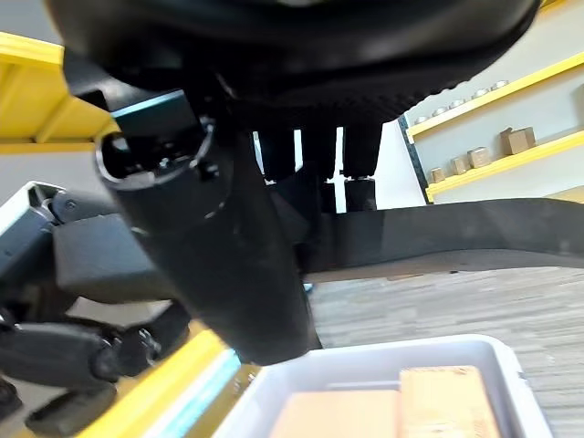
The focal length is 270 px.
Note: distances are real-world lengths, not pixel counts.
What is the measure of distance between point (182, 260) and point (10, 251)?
158mm

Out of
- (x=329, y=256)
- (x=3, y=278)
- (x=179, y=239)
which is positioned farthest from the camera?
(x=3, y=278)

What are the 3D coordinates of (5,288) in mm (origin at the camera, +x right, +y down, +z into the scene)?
(-162, 36, 153)

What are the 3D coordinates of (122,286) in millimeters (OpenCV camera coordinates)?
(-84, 30, 136)

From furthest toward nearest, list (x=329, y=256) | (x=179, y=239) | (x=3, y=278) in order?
(x=3, y=278)
(x=329, y=256)
(x=179, y=239)

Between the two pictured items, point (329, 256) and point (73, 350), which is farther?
point (73, 350)

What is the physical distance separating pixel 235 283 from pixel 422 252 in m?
0.065

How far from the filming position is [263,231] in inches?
2.75

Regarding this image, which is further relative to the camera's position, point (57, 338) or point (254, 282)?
point (57, 338)

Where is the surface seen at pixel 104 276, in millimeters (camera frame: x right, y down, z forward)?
(-93, 25, 136)

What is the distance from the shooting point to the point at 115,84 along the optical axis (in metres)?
0.049

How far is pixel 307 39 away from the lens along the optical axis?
0.146ft

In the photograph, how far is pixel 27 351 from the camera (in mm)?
161

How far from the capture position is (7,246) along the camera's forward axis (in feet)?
0.500

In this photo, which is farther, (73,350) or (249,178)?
(73,350)

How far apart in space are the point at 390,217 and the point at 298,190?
36mm

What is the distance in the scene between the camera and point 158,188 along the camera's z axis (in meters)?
0.055

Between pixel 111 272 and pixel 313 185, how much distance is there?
0.355 ft

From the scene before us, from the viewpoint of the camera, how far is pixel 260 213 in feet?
0.223

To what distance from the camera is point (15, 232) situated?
0.154 metres

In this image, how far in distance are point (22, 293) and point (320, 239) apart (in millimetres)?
182

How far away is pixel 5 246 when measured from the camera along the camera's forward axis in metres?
0.152

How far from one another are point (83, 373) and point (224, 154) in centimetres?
18.7
